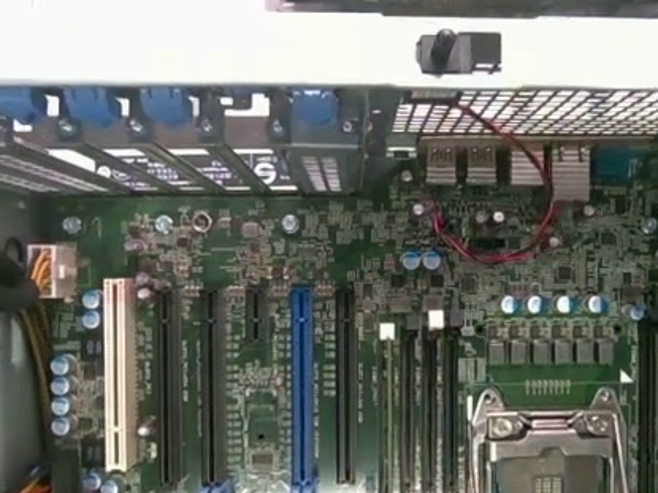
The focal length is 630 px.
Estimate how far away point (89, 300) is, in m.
0.281
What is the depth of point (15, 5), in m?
0.300
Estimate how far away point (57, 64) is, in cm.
13.9
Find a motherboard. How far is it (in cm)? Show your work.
Location: (283, 362)
Edges: (56, 415), (639, 353)
Size in pixels = √((639 - 56)² + (415 - 353)²) = 586 px
Real size ≈ 27.4 cm
Distance from the camera = focal length × real size / size in pixels = 630 × 27.4 / 586 = 29.5 cm
